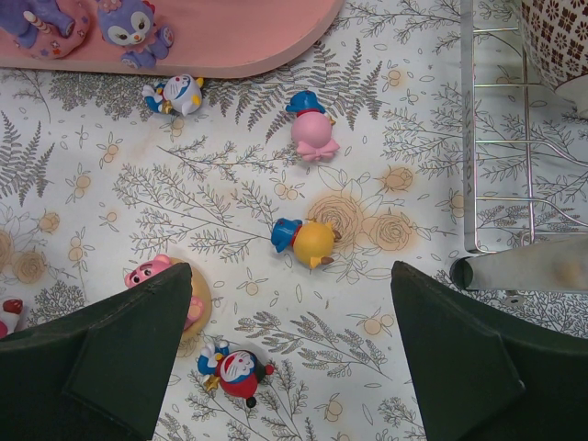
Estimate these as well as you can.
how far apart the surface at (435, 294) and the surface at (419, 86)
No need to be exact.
Roughly 22 centimetres in a straight line.

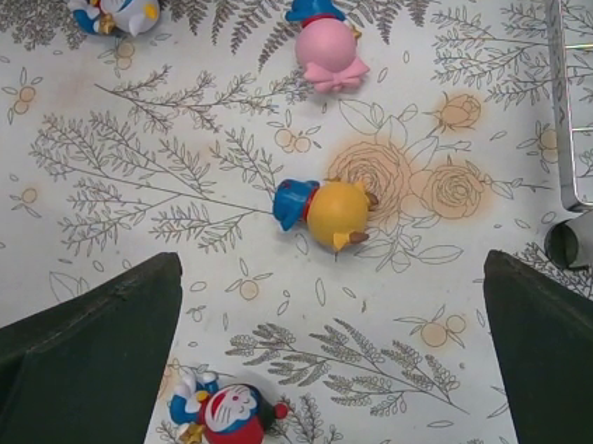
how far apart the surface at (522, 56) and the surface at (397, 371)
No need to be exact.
Roughly 16 centimetres in a straight line.

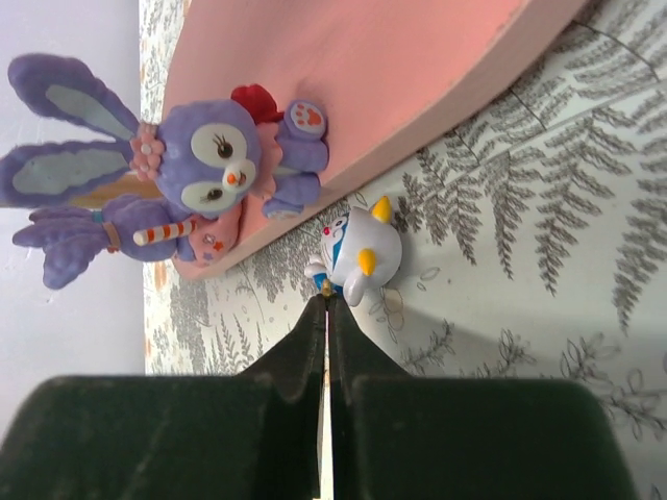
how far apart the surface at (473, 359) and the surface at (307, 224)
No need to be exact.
Roughly 11 centimetres in a straight line.

